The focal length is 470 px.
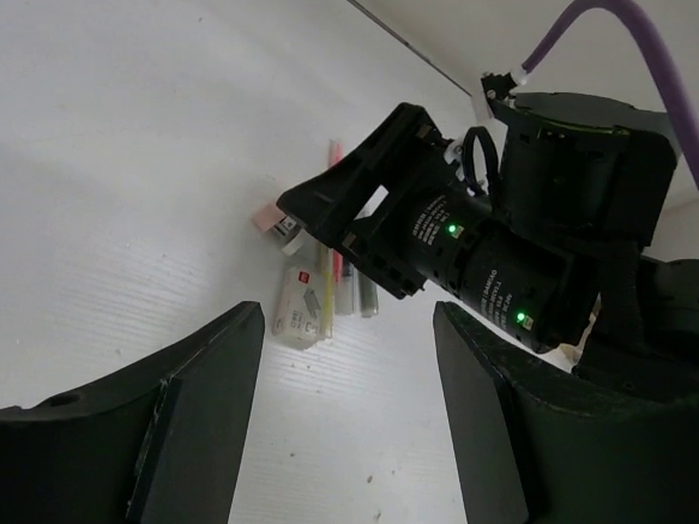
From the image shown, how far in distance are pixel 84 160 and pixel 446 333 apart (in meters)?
0.279

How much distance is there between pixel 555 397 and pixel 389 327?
0.347m

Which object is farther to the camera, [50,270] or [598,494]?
[50,270]

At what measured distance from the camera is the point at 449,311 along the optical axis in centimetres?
13.1

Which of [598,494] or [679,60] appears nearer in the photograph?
[598,494]

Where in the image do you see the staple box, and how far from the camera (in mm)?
[301,307], 351 mm

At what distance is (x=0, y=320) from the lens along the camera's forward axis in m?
0.254

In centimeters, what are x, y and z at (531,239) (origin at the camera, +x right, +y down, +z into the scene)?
(8.2, -1.0, 20.8)

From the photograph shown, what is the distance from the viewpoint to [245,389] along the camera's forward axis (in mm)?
128

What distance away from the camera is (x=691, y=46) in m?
0.547

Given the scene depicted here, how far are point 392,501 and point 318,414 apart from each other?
0.309 ft

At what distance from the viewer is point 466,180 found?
11.21 inches

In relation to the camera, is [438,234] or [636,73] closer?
[438,234]

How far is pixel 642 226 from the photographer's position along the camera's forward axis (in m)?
0.188

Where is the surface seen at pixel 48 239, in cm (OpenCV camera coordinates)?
(-17.6, -1.3, 27.8)

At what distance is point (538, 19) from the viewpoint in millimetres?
544

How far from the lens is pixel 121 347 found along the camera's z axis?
28.4 cm

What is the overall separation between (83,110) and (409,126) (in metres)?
0.216
